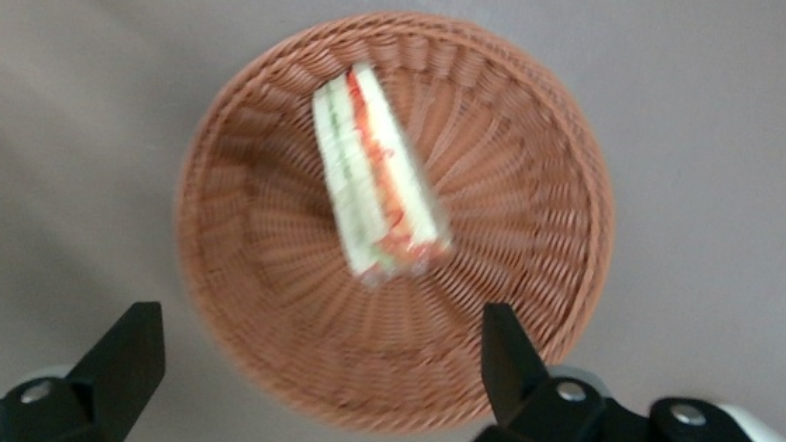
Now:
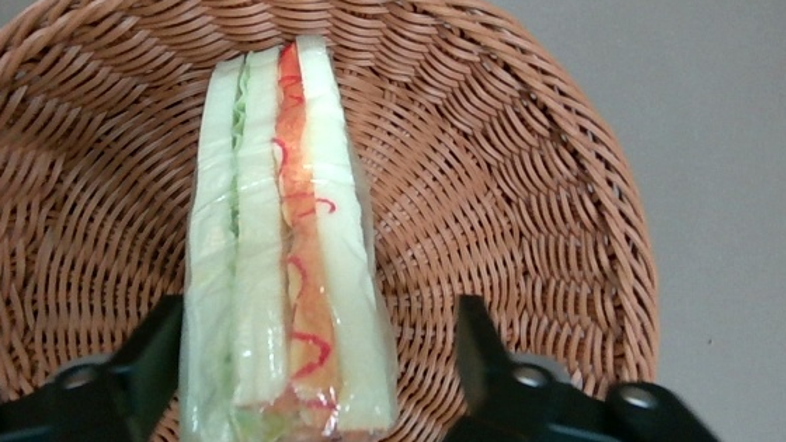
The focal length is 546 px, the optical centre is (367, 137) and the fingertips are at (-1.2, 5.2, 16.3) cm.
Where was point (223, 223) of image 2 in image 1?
[343, 174]
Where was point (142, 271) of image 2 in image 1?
[305, 216]
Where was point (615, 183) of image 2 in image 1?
[557, 99]
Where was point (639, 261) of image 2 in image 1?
[584, 140]
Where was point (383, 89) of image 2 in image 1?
[411, 76]
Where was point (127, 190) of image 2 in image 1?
[285, 175]
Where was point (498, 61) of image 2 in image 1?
[467, 48]
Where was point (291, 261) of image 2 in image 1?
[378, 182]
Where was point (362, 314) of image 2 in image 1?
[416, 196]
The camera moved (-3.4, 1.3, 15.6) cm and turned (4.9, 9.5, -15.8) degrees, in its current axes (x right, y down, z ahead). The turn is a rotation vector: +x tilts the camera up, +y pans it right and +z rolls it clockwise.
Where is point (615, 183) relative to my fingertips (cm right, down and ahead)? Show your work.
Same point in image 1: (557, 99)
Lens distortion: small
With the camera's turn undone = (557, 99) rotated by (-4.9, -9.5, 15.8) degrees = (458, 185)
Parallax in x = 458 - 615 = -157 px
Pixels from centre = 458 - 367 = 91 px
Depth = (focal length * move right - pixels from centre * move ahead) / parallax = (546 * (-3.4) - 91 * 15.6) / (-157) = (-1856.4 - 1419.6) / (-157) = -3276 / (-157) = 20.9 cm
Right of the camera = (x - centre x) * depth / focal length = (615 - 367) * 20.9 / 546 = 9.5 cm
Down from the camera = (y - centre y) * depth / focal length = (183 - 137) * 20.9 / 546 = 1.8 cm
From the fingertips = (right, down, depth) - fingertips = (9.5, 1.8, 20.9) - (-1.2, 5.2, 16.3) = (10.7, -3.4, 4.6) cm
Between the fingers? no
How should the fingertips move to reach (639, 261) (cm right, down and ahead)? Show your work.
Same point in image 1: (584, 140)
Lens distortion: small
With the camera's turn undone = (584, 140) rotated by (-4.9, -9.5, 15.8) degrees = (472, 230)
Parallax in x = 472 - 639 = -167 px
Pixels from centre = 472 - 367 = 105 px
Depth = (focal length * move right - pixels from centre * move ahead) / parallax = (546 * (-3.4) - 105 * 15.6) / (-167) = (-1856.4 - 1638) / (-167) = -3494.4 / (-167) = 20.9 cm
Right of the camera = (x - centre x) * depth / focal length = (639 - 367) * 20.9 / 546 = 10.4 cm
Down from the camera = (y - centre y) * depth / focal length = (261 - 137) * 20.9 / 546 = 4.7 cm
From the fingertips = (right, down, depth) - fingertips = (10.4, 4.7, 20.9) - (-1.2, 5.2, 16.3) = (11.6, -0.5, 4.6) cm
Between the fingers? no
